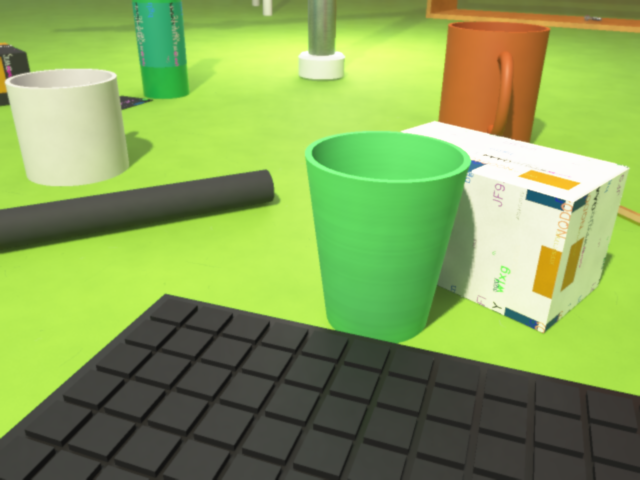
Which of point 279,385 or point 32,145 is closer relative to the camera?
point 279,385

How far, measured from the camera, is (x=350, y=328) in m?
0.28

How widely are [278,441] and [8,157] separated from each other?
0.45m

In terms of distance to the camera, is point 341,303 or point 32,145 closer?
point 341,303

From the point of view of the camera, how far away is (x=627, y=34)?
1435 millimetres

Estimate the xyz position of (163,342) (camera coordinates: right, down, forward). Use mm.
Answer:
(-69, 45, 251)

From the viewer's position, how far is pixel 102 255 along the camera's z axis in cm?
35.5

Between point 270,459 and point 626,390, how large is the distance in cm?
16.1

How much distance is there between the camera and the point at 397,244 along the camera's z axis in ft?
0.80

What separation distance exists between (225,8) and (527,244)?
194.4 cm

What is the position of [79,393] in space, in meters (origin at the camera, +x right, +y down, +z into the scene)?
(-0.092, 0.059, 0.219)

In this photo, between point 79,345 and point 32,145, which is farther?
point 32,145

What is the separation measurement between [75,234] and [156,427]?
203 millimetres

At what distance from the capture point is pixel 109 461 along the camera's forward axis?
193 mm

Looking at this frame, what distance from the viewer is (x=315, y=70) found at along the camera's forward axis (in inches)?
33.25

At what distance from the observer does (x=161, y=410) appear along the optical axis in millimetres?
211

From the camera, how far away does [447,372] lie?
232 millimetres
